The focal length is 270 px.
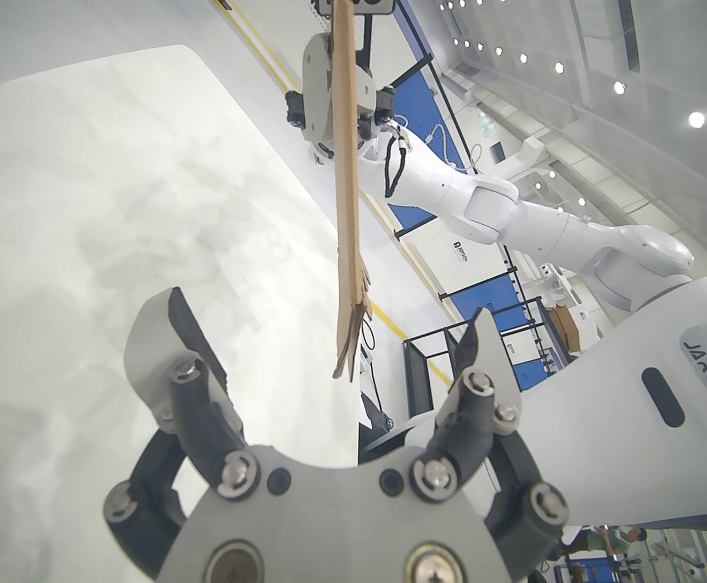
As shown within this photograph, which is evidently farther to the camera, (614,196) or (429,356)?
(614,196)

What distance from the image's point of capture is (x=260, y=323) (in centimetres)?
35.8

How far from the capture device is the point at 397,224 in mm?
3388

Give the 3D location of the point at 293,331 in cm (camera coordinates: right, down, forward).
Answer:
(-6.9, 5.5, 40.9)

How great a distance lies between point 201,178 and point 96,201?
14.9 centimetres

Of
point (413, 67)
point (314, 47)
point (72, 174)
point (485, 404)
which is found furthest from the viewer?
point (413, 67)

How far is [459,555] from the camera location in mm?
44

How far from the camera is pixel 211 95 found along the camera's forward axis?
443 mm

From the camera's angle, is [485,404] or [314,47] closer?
[485,404]

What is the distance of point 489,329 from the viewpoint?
0.107m

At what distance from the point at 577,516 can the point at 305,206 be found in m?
0.704

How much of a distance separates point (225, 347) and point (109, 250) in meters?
0.145

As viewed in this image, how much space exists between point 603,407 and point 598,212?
553.4cm

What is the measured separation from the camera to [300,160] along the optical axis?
2077 mm

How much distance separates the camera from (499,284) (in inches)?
140.52

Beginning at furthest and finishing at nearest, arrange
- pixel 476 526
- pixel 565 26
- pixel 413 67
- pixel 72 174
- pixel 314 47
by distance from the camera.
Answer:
pixel 565 26 → pixel 413 67 → pixel 72 174 → pixel 314 47 → pixel 476 526

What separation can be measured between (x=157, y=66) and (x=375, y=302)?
197.8cm

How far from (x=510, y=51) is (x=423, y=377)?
623.7 centimetres

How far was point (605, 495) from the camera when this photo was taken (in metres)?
0.293

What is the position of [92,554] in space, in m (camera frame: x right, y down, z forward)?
(-0.162, 0.171, 0.149)

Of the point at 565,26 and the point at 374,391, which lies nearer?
the point at 374,391

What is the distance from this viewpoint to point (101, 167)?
252 millimetres

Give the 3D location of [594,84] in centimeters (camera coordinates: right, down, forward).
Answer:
(381.9, -315.1, 348.0)
